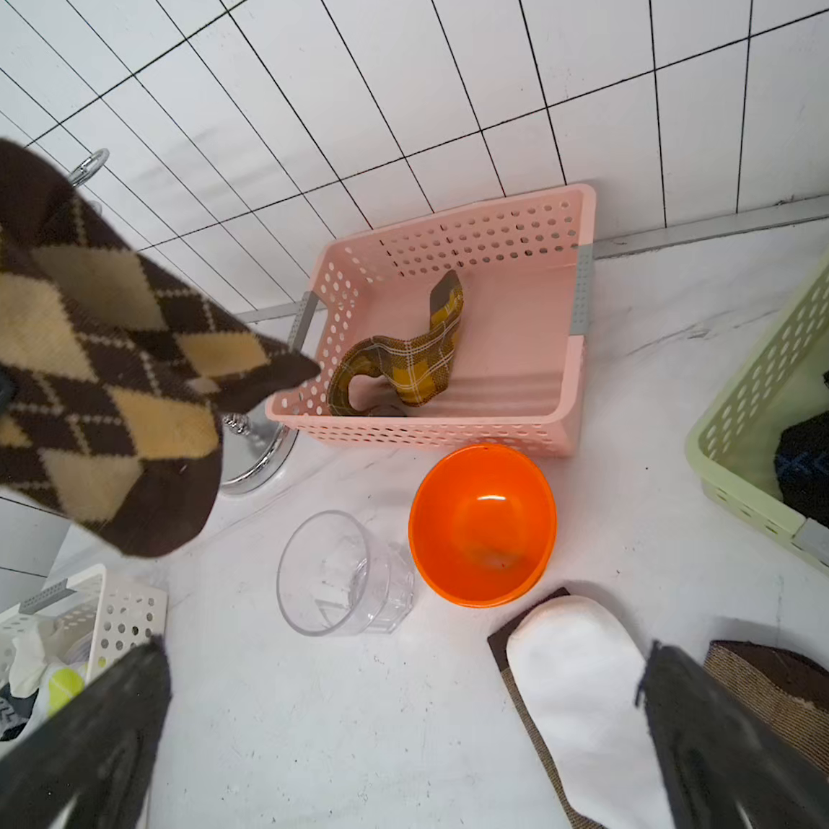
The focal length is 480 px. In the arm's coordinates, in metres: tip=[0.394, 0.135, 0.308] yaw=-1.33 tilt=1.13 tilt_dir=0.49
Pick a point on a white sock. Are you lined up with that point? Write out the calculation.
White sock: at (577, 661)
Spot straight below the gripper: (611, 730)
Gap right in the image ≈ -0.015 m
Gap up in the image ≈ 0.038 m
Image right, in the arm's axes = (cos(yaw), sin(yaw)) = (cos(-1.33), sin(-1.33)) = (0.238, -0.971)
Image up, in the arm's axes = (-sin(yaw), cos(yaw)) = (0.971, 0.238)
Move = gap right × image right + gap up × image up = -0.015 × (0.238, -0.971) + 0.038 × (0.971, 0.238) = (0.033, 0.024) m
Goal = tip + move = (0.394, 0.135) + (0.033, 0.024) = (0.427, 0.159) m
Length of the move = √(0.033² + 0.024²) = 0.041 m
Lined up (within 0.02 m)? 0.041 ≥ 0.02, so no
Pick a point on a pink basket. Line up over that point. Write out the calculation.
Pink basket: at (514, 244)
Spot straight below the gripper: (611, 730)
Gap right in the image ≈ -0.004 m
Gap up in the image ≈ 0.377 m
Image right, in the arm's axes = (cos(yaw), sin(yaw)) = (cos(-1.33), sin(-1.33)) = (0.238, -0.971)
Image up, in the arm's axes = (-sin(yaw), cos(yaw)) = (0.971, 0.238)
Move = gap right × image right + gap up × image up = -0.004 × (0.238, -0.971) + 0.377 × (0.971, 0.238) = (0.365, 0.094) m
Goal = tip + move = (0.394, 0.135) + (0.365, 0.094) = (0.759, 0.229) m
Length of the move = √(0.365² + 0.094²) = 0.377 m
Lined up already (within 0.02 m)? 0.377 ≥ 0.02, so no
